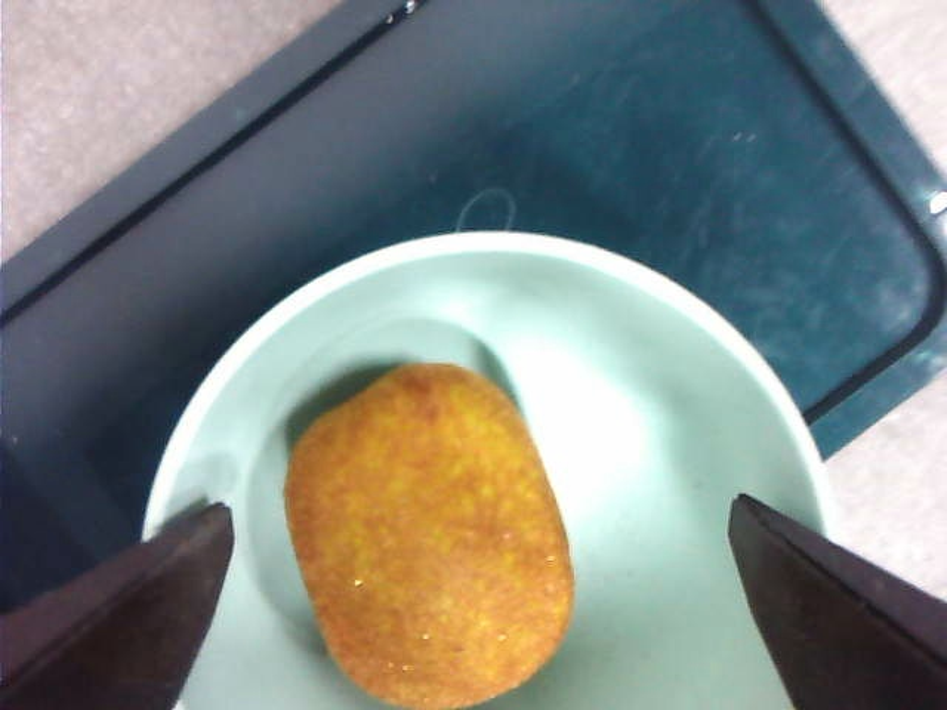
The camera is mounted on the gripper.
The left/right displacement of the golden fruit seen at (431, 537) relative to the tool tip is 11mm to the left.
